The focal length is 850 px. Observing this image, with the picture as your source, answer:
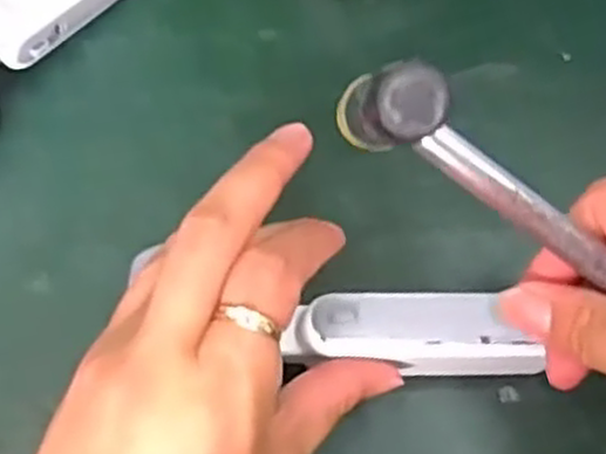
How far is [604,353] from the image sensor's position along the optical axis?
26.8 cm

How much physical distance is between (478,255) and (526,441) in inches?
3.02

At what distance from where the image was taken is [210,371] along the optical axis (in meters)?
0.243

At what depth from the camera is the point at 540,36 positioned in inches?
15.82

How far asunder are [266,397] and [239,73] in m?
0.195

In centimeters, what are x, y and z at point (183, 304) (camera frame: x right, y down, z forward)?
(-3.4, 2.1, 24.8)

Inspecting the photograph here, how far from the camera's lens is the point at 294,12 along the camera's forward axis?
0.412 metres

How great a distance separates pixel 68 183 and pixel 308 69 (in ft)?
0.399

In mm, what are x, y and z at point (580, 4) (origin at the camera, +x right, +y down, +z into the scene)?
(139, -112, 409)

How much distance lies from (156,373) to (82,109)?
189mm

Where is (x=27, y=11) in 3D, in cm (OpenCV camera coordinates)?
(-12.5, -9.9, 38.0)

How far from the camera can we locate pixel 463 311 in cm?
30.8

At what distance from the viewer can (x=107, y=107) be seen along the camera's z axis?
1.297 feet

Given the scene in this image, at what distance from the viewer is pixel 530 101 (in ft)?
1.274

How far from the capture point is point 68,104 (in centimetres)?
39.5

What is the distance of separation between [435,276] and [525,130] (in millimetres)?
84

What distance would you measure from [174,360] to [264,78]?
189mm

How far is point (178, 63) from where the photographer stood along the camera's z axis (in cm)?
40.3
